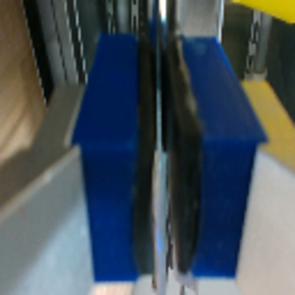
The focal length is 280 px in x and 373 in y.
1. Could you work out the distance between the spot at (23, 72) and the spot at (263, 31)?
Options: 208 mm | 339 mm | 552 mm | 900 mm
208 mm
2. What's the camera's distance to the spot at (263, 65)?
Options: 133 mm | 617 mm | 61 mm | 286 mm
286 mm
3. Hey, which is nearer the camera, the spot at (23, 72) or the spot at (263, 31)?
Options: the spot at (23, 72) | the spot at (263, 31)
the spot at (23, 72)
4. how far is the spot at (259, 63) from the spot at (263, 65) in real life
I need it in millimetres.
8 mm
5. Camera-to-spot at (259, 63) range?
Options: 487 mm | 163 mm | 840 mm | 282 mm
282 mm
